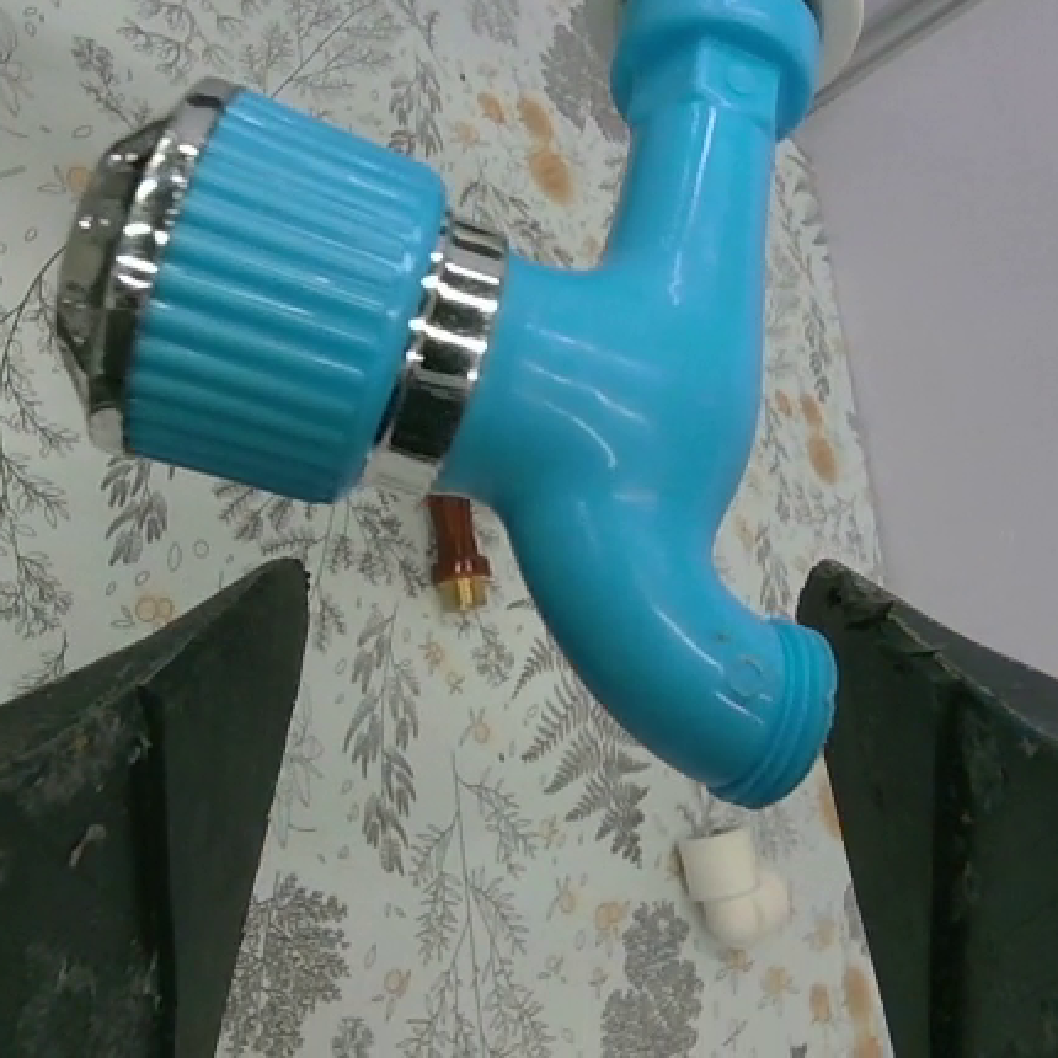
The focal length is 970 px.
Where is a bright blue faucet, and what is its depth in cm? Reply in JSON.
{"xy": [286, 326], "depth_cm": 8.5}
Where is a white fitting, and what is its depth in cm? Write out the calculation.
Position in the image: (746, 904)
Edges: (709, 836), (764, 938)
Size in the image = √((764 − 709)² + (938 − 836)²) = 116 px
True size ≈ 5.7 cm
Distance = focal length × true size / size in the image = 970 × 5.7 / 116 = 47.7 cm
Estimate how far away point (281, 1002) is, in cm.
33.9
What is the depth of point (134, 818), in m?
0.091
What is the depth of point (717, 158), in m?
0.111
